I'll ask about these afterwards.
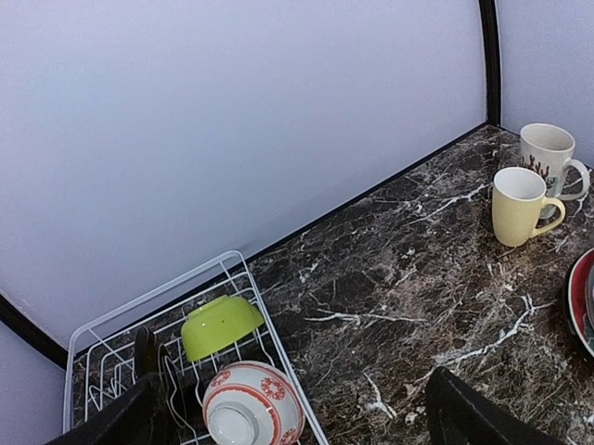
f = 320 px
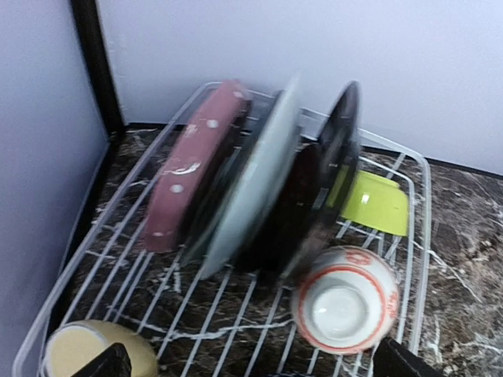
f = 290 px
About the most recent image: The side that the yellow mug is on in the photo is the left.
